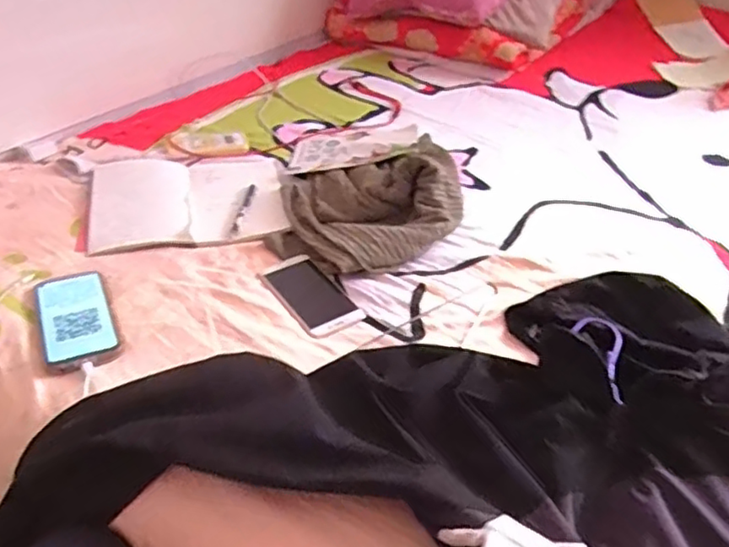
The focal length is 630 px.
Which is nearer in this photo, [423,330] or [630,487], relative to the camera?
[630,487]

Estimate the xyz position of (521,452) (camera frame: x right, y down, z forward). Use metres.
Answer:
(0.140, 0.158, 0.560)

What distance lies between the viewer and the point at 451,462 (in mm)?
543

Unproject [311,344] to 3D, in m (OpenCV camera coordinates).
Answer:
(-0.059, 0.080, 0.704)

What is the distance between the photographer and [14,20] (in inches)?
38.90

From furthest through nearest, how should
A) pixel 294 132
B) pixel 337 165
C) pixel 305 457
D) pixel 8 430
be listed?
pixel 294 132 → pixel 337 165 → pixel 8 430 → pixel 305 457

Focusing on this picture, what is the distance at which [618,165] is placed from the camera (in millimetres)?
1061

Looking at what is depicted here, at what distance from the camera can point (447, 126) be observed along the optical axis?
112.2 cm

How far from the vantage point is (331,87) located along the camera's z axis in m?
1.267

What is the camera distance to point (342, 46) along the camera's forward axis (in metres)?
1.425

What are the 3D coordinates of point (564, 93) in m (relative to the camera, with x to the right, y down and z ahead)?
(0.395, -0.357, 1.250)

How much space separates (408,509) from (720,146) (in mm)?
935

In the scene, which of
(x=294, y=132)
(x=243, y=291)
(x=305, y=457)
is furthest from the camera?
(x=294, y=132)

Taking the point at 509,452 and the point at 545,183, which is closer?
the point at 509,452

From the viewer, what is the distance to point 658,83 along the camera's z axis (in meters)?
1.303

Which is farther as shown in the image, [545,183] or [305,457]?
[545,183]

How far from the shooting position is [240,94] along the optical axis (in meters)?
1.219

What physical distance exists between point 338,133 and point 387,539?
737mm

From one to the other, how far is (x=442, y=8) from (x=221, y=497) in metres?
1.071

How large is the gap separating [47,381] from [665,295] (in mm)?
672

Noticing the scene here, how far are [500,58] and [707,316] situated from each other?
0.782m

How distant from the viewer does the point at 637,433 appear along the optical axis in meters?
0.582

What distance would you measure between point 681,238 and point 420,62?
697 mm
